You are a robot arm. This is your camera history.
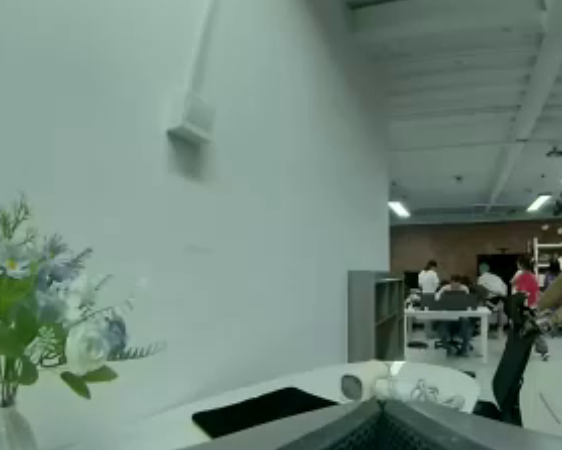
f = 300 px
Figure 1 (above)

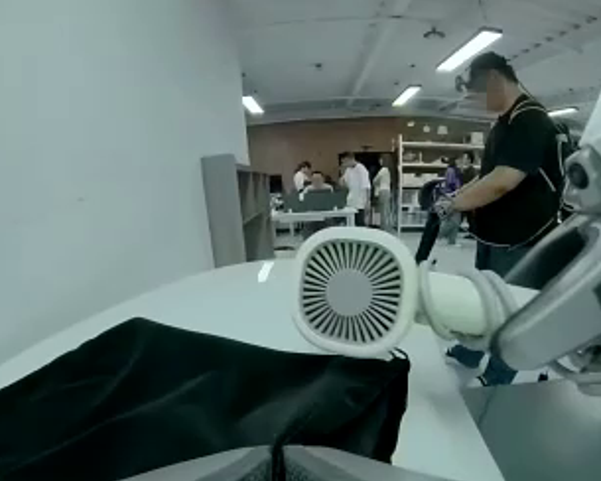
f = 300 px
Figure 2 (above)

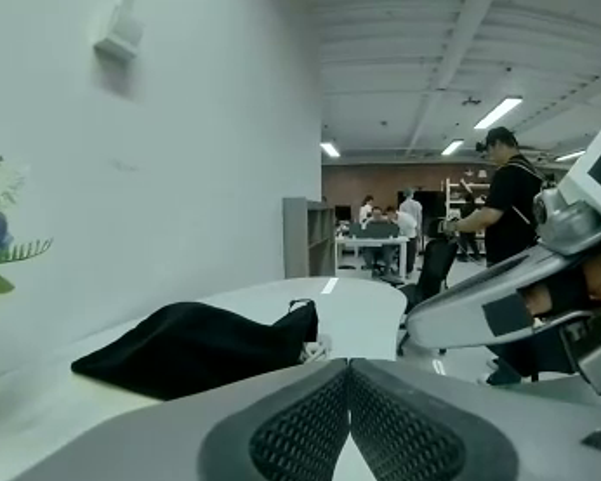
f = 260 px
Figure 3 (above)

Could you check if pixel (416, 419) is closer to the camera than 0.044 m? No
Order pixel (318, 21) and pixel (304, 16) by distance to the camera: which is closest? pixel (304, 16)
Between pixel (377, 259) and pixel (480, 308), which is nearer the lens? pixel (480, 308)
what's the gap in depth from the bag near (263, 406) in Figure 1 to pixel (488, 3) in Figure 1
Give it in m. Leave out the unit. 0.80
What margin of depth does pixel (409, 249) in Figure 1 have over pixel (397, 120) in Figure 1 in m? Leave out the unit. 1.46
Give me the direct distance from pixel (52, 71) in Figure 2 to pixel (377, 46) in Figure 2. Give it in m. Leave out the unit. 4.05
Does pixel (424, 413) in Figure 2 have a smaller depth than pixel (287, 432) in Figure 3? No
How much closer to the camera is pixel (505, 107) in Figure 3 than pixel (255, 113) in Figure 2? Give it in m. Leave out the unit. 2.08
